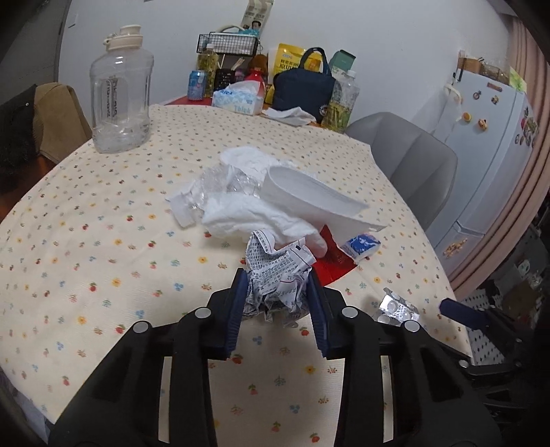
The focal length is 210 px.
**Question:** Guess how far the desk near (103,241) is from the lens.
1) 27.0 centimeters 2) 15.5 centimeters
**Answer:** 2

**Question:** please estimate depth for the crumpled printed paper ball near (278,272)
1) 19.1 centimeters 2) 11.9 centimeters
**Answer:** 2

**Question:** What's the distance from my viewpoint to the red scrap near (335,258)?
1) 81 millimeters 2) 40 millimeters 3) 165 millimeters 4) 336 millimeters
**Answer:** 3

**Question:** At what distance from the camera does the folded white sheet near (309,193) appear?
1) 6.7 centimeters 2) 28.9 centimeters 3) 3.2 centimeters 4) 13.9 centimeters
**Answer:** 4

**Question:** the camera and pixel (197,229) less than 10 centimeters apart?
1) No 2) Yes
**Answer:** 1

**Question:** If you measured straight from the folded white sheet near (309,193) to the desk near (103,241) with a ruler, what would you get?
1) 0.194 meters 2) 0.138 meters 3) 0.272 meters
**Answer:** 1

